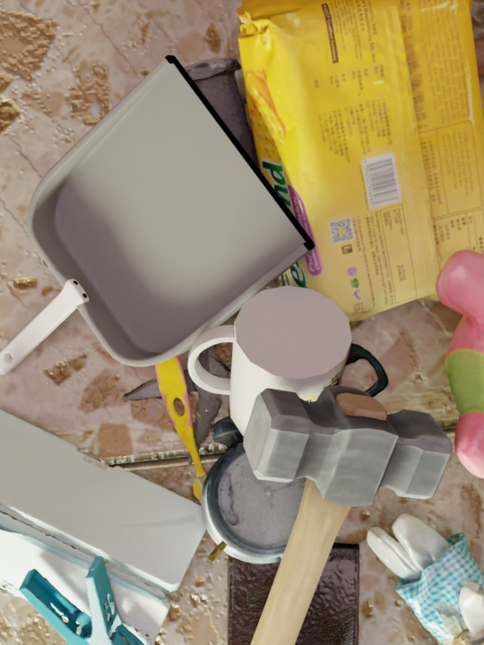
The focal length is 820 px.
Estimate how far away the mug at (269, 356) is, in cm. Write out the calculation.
Edge pixels: (210, 393), (334, 302)
Actual size: about 10.4 cm
Size in the image = sqrt((334 - 210)^2 + (393 - 302)^2) = 154 px
Distance from the camera = focal length * actual size / size in the image = 820 * 10.4 / 154 = 55.4 cm
